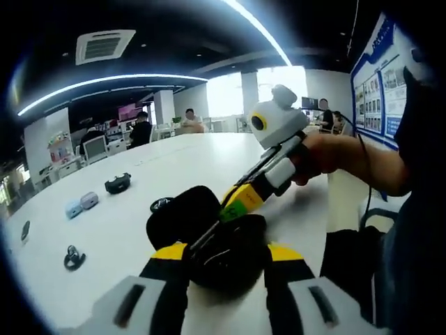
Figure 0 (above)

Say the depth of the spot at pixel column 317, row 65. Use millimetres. 2863 millimeters
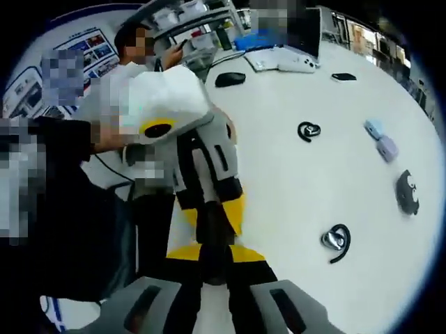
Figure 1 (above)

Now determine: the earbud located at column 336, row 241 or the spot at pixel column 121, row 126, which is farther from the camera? the earbud located at column 336, row 241
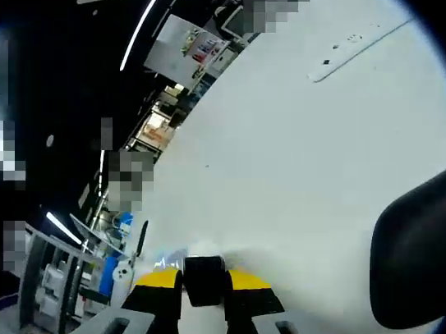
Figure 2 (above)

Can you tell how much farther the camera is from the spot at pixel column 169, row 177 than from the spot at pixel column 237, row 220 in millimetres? 373 millimeters
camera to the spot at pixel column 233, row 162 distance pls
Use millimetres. 229 millimeters
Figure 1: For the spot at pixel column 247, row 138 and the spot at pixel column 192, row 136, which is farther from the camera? the spot at pixel column 247, row 138
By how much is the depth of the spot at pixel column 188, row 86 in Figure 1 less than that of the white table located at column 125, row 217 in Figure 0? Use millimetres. 103 millimeters
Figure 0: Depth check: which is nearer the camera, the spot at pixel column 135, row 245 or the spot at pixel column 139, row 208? the spot at pixel column 135, row 245
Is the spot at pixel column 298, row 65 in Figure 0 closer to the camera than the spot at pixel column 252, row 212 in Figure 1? no
